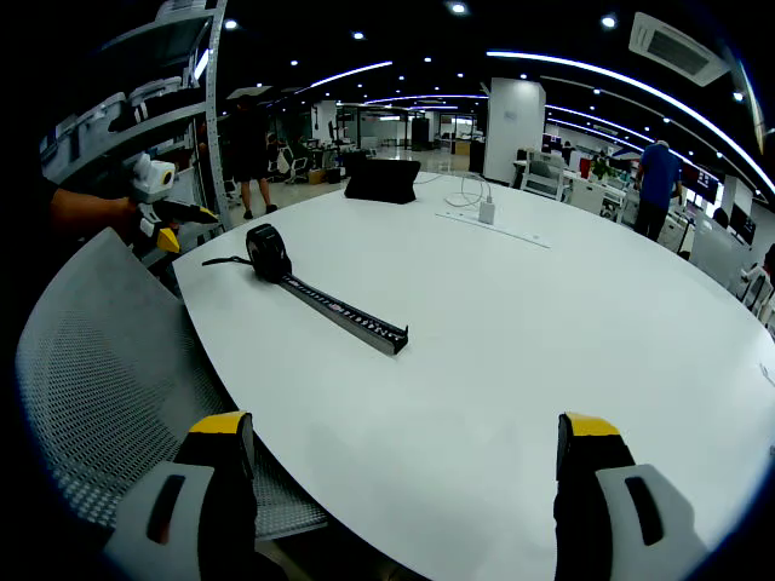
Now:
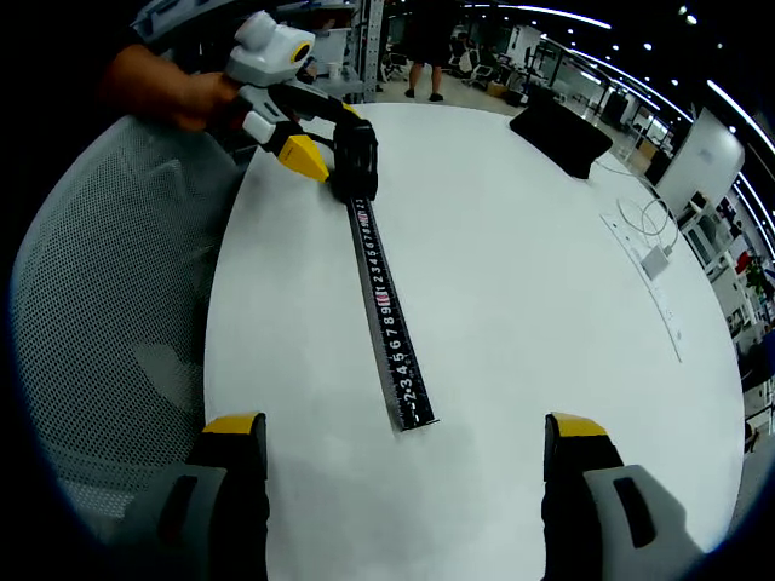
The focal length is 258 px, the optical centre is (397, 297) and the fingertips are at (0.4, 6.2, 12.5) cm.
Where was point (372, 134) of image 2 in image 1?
[274, 230]
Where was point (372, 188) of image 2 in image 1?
[288, 268]
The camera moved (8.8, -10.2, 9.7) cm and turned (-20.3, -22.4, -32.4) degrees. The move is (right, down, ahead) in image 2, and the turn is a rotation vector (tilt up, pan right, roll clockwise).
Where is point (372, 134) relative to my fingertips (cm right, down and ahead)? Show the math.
Match in image 1: (274, 230)
Lens distortion: too large to triangulate
Depth ≈ 23.0 cm
Right of the camera ≈ -2.6 cm
Down from the camera ≈ -17.0 cm
Offset = (right, down, depth) - fingertips = (-2.6, -17.0, 23.0) - (0.4, 6.2, 12.5) = (-3.0, -23.2, 10.5) cm
Between the fingers? no
